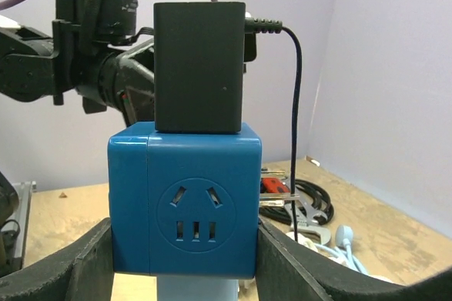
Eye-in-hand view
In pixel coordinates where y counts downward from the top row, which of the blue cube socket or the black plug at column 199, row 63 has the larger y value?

the blue cube socket

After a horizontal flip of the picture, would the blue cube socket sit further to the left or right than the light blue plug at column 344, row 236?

right

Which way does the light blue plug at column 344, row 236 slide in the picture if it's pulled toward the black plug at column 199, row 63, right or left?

left

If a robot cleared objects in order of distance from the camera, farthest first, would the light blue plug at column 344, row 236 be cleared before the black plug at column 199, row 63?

yes

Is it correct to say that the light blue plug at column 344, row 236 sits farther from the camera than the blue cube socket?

yes

